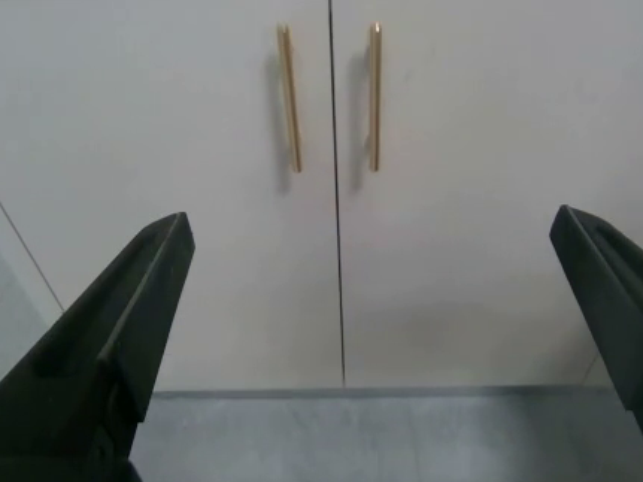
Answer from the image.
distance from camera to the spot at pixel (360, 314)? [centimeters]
60.7
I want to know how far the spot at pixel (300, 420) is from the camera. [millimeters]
812
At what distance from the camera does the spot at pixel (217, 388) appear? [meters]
0.731
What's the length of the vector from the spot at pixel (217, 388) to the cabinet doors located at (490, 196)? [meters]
0.484
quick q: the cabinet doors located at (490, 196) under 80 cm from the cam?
yes
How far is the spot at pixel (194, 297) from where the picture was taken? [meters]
0.592
